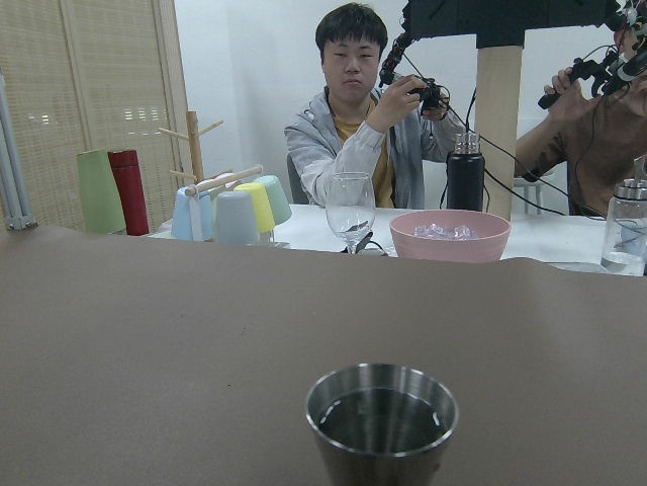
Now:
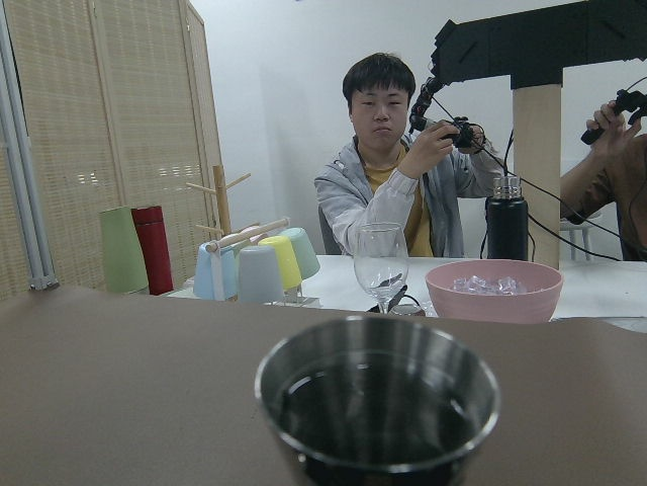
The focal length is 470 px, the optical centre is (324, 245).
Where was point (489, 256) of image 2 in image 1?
[448, 207]
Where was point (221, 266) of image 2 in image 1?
[200, 210]
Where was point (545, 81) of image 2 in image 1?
[508, 42]
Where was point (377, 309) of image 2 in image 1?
[346, 251]
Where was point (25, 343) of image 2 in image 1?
[17, 277]
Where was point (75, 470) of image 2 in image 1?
[92, 375]
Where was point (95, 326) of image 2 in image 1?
[83, 262]
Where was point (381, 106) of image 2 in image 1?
[352, 58]
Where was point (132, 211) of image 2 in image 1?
[109, 154]
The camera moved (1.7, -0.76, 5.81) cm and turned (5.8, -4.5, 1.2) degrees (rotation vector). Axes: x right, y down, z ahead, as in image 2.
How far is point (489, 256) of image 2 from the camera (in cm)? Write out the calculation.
Same point in image 1: (448, 207)
Lens distortion: small
Without the rotation = (448, 207) rotated by (-5.8, 4.5, -1.2) degrees = (488, 251)
Parallax in y = 251 - 256 = -5 px, too small to triangulate
Estimated depth ≈ 89.2 cm
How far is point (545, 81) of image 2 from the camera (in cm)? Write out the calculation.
Same point in image 1: (508, 42)
Lens distortion: small
Without the rotation = (508, 42) rotated by (-5.8, 4.5, -1.2) degrees = (540, 86)
Parallax in x = 540 - 545 = -5 px, too small to triangulate
Estimated depth ≈ 97.0 cm
